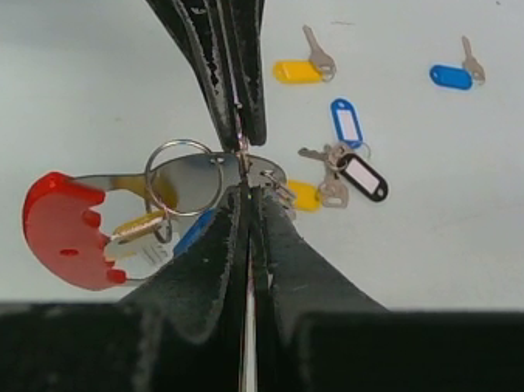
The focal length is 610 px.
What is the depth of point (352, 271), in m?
0.446
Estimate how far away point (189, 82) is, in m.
0.475
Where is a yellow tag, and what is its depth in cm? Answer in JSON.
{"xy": [290, 72], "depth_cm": 51.3}
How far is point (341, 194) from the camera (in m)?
0.474
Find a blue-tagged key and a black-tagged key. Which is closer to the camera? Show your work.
Blue-tagged key: pixel (450, 76), depth ≈ 57.9 cm
Black-tagged key: pixel (363, 177), depth ≈ 48.2 cm
Compare the depths: 48.2 < 57.9
Closer: black-tagged key
